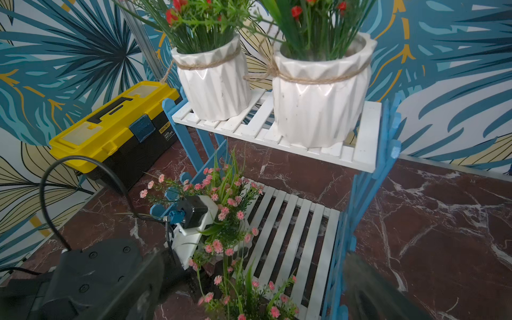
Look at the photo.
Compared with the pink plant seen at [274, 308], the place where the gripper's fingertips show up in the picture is higher.
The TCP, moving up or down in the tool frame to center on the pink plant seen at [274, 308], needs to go 6.0 inches down.
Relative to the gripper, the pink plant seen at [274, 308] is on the right.
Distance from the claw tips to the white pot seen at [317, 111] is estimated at 4.8 inches.
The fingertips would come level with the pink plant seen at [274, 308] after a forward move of 2.0 inches.
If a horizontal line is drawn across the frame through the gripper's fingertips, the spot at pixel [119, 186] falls above it.
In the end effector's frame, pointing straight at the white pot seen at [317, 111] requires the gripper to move up.
